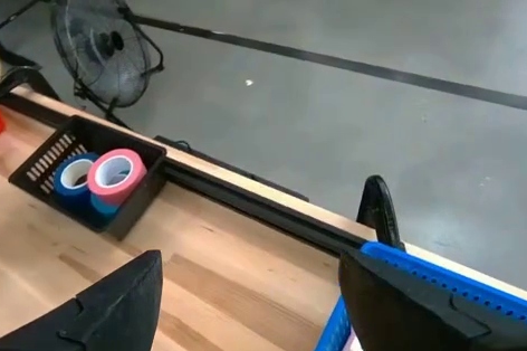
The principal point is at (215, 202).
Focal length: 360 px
Find the pink tape roll in the camera frame (x right, y down, z forward) and report its coordinates in millimetres.
[-114, -31, 397]
